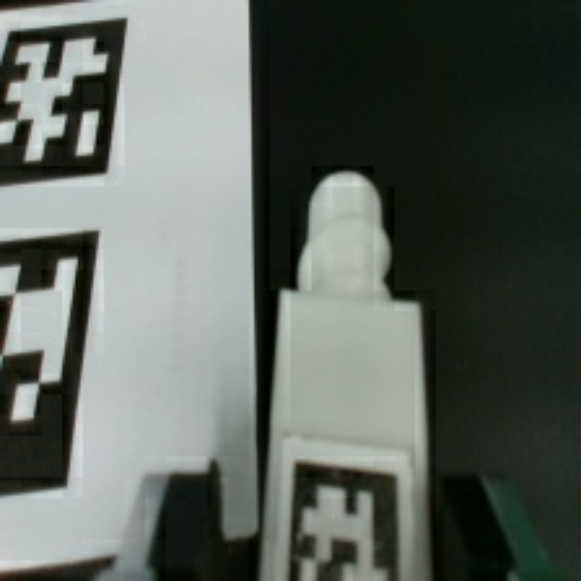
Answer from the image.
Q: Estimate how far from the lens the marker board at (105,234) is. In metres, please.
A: 0.135 metres
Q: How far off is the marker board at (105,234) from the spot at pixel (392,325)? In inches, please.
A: 3.8 inches
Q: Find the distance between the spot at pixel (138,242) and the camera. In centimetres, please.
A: 13.4 centimetres
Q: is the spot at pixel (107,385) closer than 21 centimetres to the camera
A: yep
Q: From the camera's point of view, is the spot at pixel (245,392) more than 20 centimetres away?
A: nope
